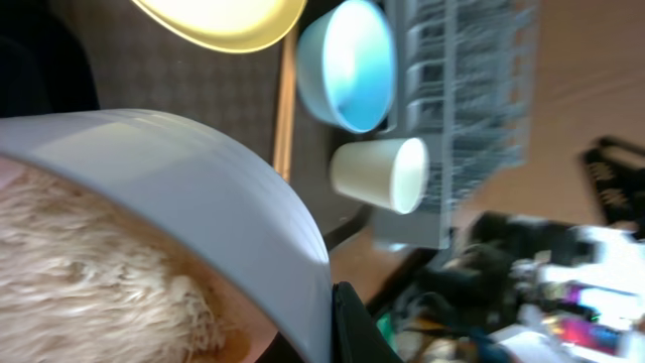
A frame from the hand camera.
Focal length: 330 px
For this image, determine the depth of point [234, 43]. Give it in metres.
0.241
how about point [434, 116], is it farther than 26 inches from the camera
no
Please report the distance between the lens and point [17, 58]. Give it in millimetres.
159
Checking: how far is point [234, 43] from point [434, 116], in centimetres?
22.7
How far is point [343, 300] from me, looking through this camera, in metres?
0.077
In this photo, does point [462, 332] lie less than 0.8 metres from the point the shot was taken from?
yes
